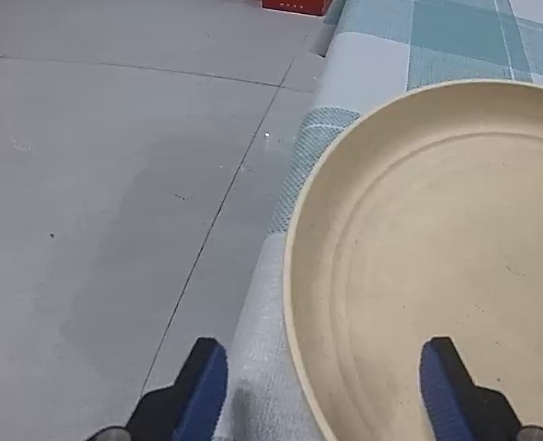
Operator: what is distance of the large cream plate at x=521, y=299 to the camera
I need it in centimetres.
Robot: 14.4 centimeters
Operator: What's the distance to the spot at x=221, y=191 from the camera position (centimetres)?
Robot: 78.9 centimeters
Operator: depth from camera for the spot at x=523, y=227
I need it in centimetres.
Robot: 16.0 centimeters
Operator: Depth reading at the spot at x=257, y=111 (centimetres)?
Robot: 90.6 centimeters
